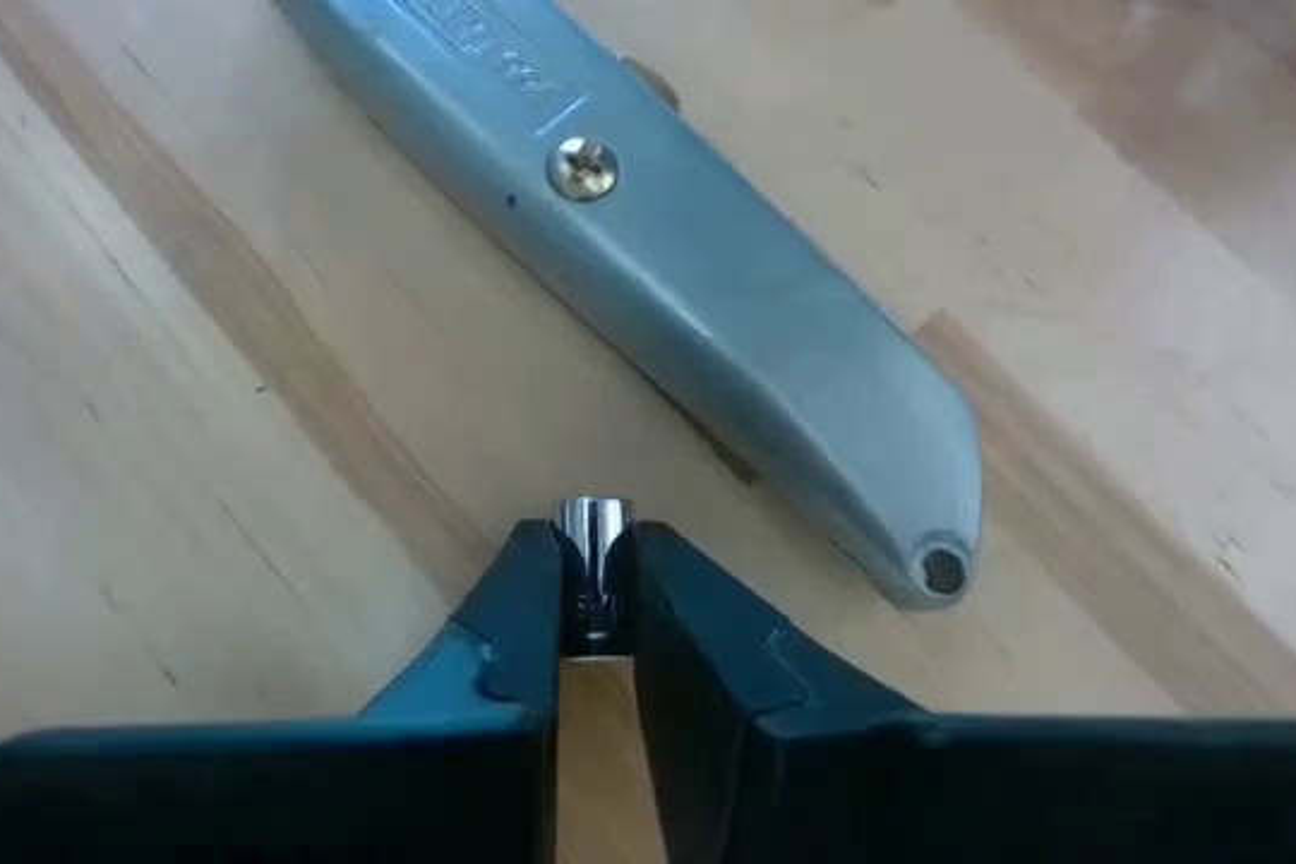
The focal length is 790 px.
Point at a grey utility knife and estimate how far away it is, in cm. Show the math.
Pixel: (524, 118)
Edges: (596, 326), (737, 176)
Size in the image = sqrt((737 - 596)^2 + (326 - 176)^2) = 206 px
Real size: about 2.7 cm
Depth = focal length * real size / size in the image = 790 * 2.7 / 206 = 10.4 cm
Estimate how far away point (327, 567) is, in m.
0.110
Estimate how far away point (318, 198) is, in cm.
12.1
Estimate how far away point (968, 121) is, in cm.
12.9
